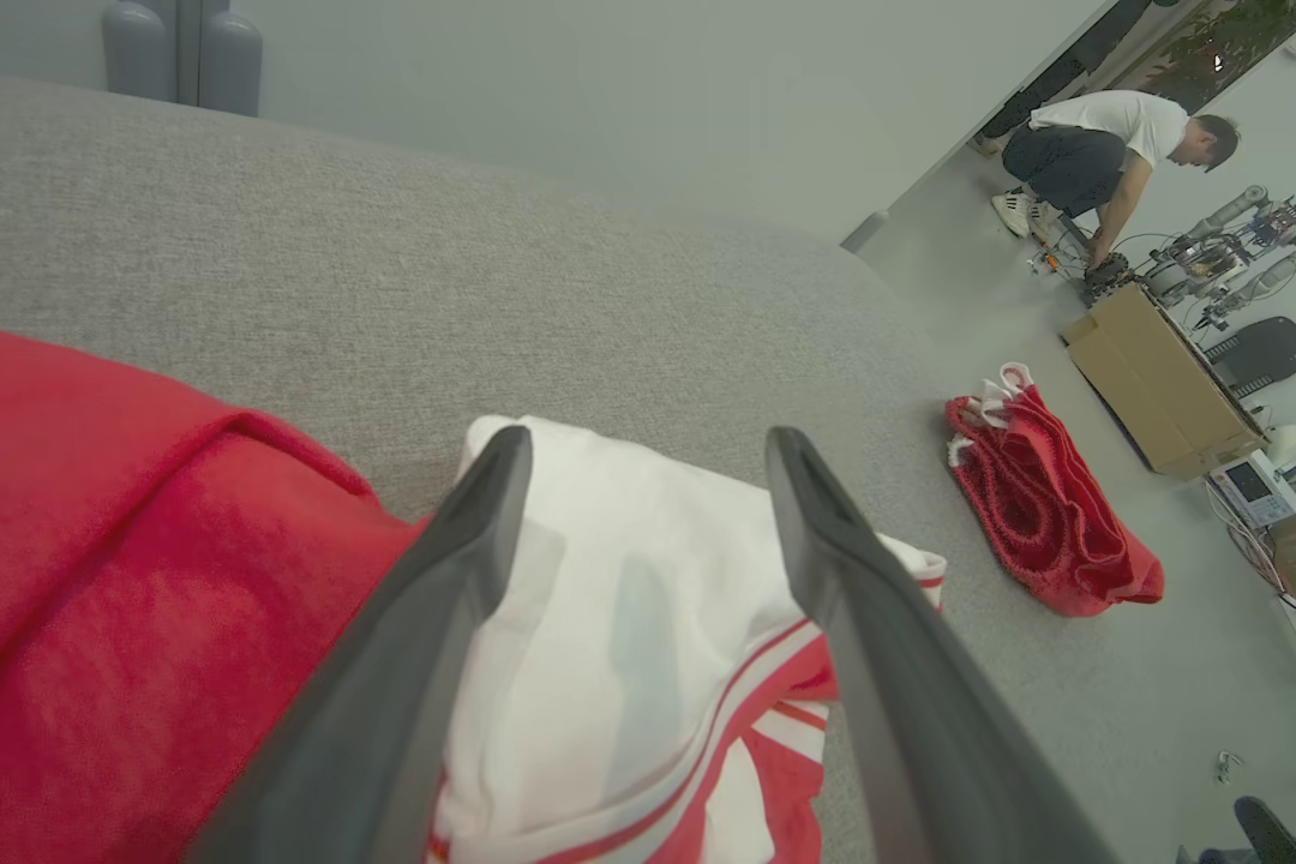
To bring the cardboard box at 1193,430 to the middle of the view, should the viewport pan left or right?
Right

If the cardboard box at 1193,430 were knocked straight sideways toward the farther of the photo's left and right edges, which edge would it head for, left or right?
Left

